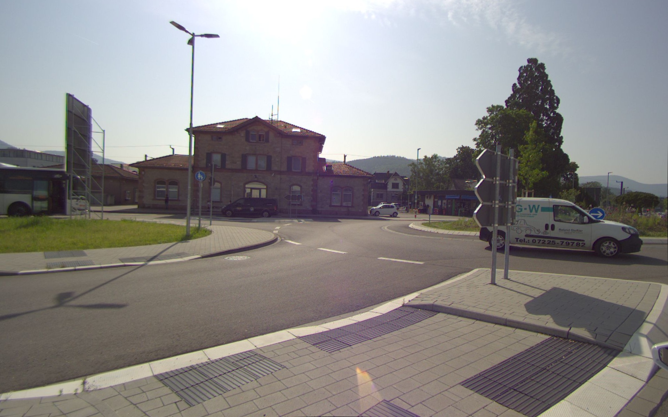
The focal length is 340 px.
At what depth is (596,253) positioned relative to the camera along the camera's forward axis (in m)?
10.7

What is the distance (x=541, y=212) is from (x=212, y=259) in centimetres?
1068

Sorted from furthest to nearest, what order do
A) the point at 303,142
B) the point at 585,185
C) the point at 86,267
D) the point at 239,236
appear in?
the point at 585,185
the point at 303,142
the point at 239,236
the point at 86,267

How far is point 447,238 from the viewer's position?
1428 centimetres

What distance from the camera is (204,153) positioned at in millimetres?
38348

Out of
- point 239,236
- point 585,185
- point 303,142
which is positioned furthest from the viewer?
point 585,185

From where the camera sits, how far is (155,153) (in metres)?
39.5

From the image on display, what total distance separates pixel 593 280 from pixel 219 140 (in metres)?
37.9

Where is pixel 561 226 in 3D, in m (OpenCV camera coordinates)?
(7.39, 0.47, 11.23)

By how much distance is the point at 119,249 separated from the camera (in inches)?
392

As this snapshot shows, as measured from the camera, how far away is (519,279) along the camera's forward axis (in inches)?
247

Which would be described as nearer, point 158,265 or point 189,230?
point 158,265

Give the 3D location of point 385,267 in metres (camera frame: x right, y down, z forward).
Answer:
(1.18, 1.30, 8.26)

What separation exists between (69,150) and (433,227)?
749 inches

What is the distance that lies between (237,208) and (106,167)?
23.5 meters

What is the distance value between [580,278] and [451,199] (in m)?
45.6

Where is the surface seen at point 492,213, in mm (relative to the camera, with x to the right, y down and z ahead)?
(2899, 53, 6377)

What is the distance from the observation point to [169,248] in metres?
10.4

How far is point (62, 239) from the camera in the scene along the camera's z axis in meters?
10.9

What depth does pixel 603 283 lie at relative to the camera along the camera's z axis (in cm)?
612

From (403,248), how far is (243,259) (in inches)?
211

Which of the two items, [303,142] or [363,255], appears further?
[303,142]

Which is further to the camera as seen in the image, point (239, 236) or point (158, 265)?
point (239, 236)
